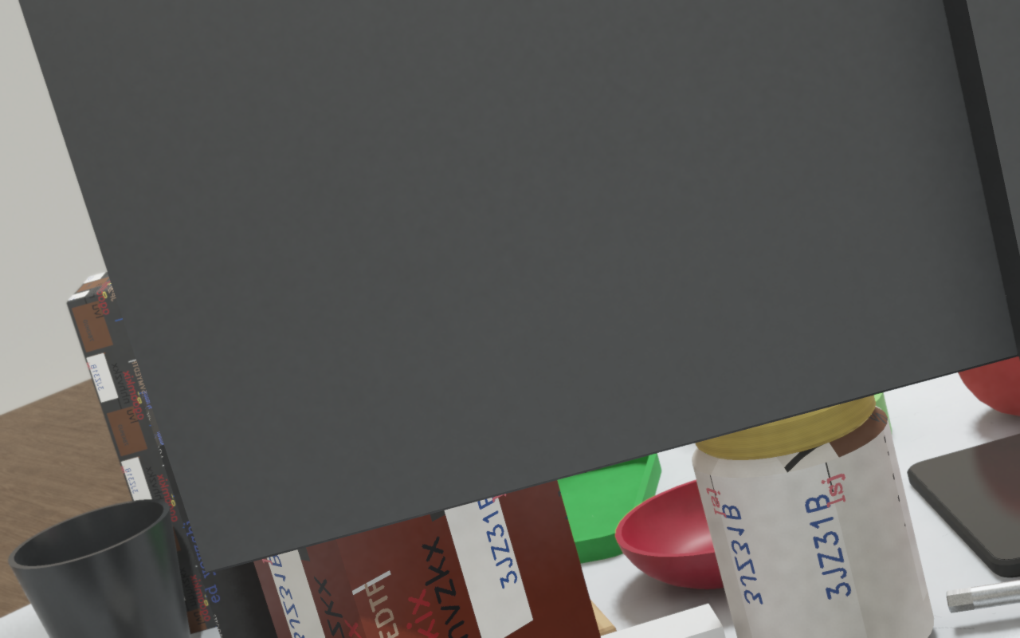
Along the viewing direction, how far away is the jar seen at (814, 527) in centimeters? Tell me briefly.
=> The estimated depth of the jar seen at (814, 527) from the camera is 66.5 cm.
Along the viewing direction, how far away is the spot at (592, 576) in centimeters? Tell me briefly.
=> The estimated depth of the spot at (592, 576) from the camera is 86.5 cm.
Along the viewing direction, how far away is the spot at (873, 282) in centimeters? Tell me briefly.
=> The estimated depth of the spot at (873, 282) from the camera is 53.7 cm.
Along the viewing direction, how far away is the spot at (901, 592) in centimeters? Tell me briefly.
=> The estimated depth of the spot at (901, 592) from the camera is 68.1 cm.
Along the viewing direction, how far away is the spot at (766, 584) in centimeters? Tell me briefly.
=> The estimated depth of the spot at (766, 584) from the camera is 67.9 cm.
Along the viewing direction, how far away is the spot at (406, 92) in centimeters? Tell me briefly.
=> The estimated depth of the spot at (406, 92) from the camera is 52.0 cm.
